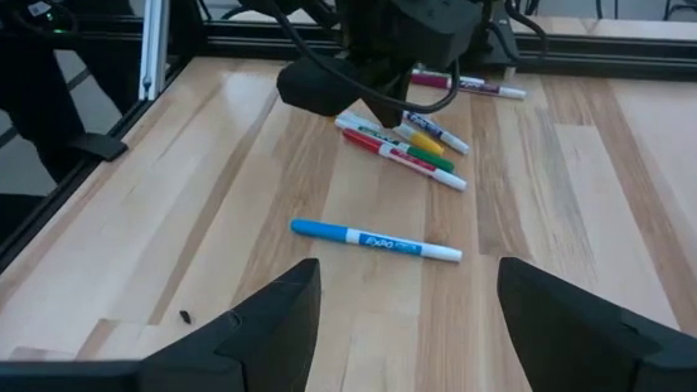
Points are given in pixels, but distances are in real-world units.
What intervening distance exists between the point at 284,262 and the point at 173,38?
15.03 inches

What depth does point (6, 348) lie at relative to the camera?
28.1 cm

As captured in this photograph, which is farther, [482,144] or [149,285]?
[482,144]

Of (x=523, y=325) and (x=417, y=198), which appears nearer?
(x=523, y=325)

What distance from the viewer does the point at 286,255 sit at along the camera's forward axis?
32.2 centimetres

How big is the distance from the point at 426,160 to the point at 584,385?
1.053 feet

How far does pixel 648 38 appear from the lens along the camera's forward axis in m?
0.506

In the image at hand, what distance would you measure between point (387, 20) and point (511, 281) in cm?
24.9

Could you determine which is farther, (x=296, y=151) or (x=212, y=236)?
(x=296, y=151)

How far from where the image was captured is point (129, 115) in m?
0.467

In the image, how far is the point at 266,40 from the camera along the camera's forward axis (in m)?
0.552

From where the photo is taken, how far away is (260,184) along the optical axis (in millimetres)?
380

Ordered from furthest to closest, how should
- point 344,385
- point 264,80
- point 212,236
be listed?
1. point 264,80
2. point 212,236
3. point 344,385

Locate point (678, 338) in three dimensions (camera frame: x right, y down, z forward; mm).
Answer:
(51, 22, 60)

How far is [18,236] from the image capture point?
0.350 m

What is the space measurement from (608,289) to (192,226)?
0.327 metres

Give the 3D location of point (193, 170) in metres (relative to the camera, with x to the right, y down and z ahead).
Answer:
(-0.147, -0.024, 0.397)

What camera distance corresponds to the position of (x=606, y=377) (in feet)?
0.203

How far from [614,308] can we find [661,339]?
0.012m

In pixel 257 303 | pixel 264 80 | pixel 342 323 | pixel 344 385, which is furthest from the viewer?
pixel 264 80

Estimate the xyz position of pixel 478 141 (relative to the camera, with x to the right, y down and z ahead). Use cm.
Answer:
(13.2, -5.5, 40.8)

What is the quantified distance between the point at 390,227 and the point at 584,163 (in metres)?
0.205

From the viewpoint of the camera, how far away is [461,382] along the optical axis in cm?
24.6
